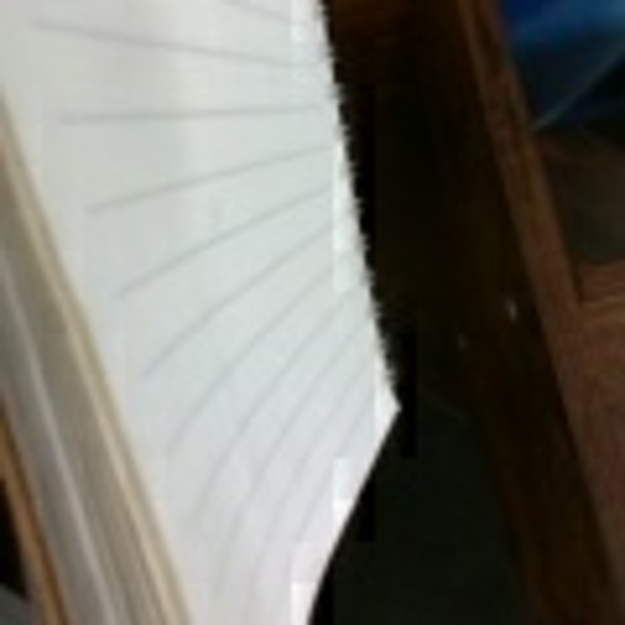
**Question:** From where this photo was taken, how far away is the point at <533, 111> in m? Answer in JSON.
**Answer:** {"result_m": 0.349}

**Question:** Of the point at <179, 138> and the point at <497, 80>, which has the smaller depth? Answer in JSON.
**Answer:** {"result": "point at <179, 138>"}

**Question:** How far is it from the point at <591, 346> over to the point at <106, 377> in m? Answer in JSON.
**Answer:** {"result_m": 0.186}

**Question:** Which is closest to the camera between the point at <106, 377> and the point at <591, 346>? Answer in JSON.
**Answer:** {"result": "point at <106, 377>"}

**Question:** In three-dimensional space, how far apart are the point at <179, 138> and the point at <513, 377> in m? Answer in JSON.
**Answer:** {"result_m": 0.201}

